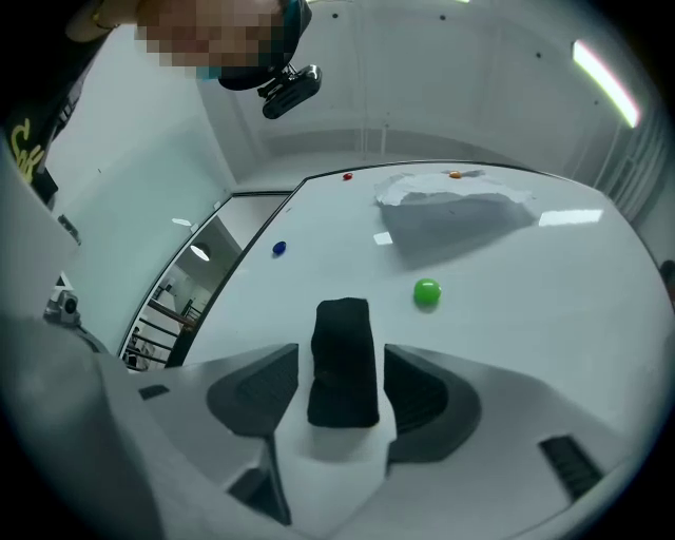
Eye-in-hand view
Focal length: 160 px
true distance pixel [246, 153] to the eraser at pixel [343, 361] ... 1.841 meters.
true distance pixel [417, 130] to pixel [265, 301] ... 1.309 meters.
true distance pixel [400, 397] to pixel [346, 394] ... 0.044 meters.
